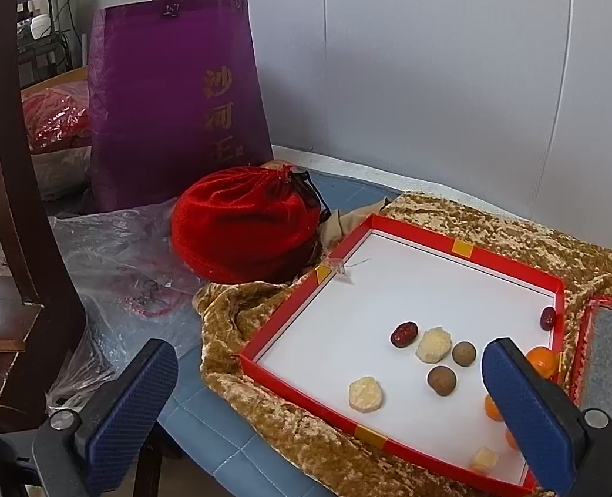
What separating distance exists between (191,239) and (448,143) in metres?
0.400

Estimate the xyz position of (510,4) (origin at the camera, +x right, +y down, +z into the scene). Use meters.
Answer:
(0.267, -0.323, 0.343)

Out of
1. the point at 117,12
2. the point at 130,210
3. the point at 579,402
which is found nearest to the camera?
the point at 579,402

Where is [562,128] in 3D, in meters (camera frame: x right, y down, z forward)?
(0.352, -0.164, 0.388)

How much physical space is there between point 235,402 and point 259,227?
0.180 m

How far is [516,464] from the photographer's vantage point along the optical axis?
0.216m

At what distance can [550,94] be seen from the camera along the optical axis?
376 millimetres

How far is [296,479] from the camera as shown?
0.750 ft

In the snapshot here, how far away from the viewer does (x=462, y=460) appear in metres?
0.228

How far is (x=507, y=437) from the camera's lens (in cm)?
23.5

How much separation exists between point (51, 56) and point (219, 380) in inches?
53.20

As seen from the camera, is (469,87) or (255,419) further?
(469,87)

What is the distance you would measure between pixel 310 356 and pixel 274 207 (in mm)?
158

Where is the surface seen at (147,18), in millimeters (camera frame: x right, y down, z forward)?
(-179, -249, 313)

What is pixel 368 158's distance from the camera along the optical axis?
24.45 inches

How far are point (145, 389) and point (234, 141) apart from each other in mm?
439

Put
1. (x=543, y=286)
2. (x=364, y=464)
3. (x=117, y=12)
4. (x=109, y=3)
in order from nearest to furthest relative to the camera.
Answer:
1. (x=364, y=464)
2. (x=117, y=12)
3. (x=543, y=286)
4. (x=109, y=3)

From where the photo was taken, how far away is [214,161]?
0.470 meters

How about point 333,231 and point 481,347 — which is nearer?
point 481,347

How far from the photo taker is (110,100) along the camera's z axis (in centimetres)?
36.5

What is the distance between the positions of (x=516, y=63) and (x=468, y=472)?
48.2 cm

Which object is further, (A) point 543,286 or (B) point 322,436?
(A) point 543,286

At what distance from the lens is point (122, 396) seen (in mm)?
77
